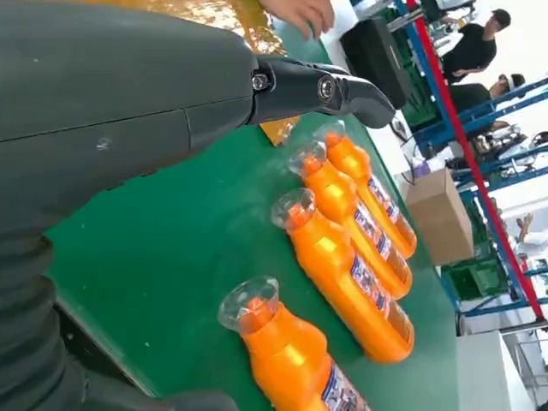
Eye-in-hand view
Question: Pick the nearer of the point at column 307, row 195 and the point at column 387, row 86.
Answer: the point at column 307, row 195

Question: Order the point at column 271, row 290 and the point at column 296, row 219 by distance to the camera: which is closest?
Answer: the point at column 271, row 290

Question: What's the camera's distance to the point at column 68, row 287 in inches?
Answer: 9.9 inches

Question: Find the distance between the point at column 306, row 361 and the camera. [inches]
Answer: 13.1 inches

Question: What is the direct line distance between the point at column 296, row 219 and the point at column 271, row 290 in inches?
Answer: 5.0 inches

